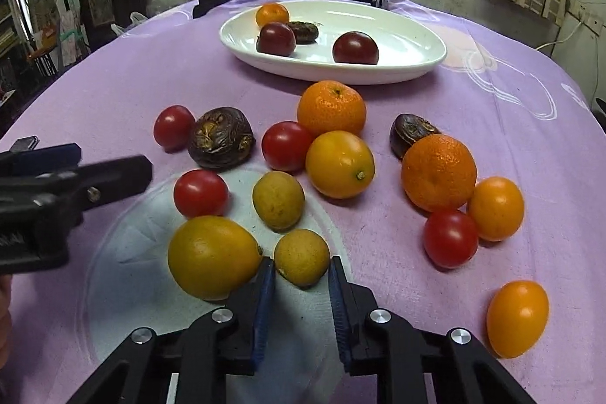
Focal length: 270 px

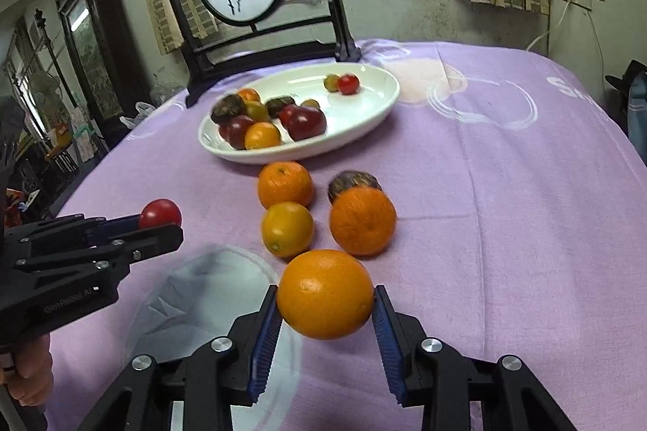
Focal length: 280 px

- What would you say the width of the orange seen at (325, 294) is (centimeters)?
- 3.9 cm
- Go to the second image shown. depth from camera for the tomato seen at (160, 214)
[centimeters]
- 15.3 cm
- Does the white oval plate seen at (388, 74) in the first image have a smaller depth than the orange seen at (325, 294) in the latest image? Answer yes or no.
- No
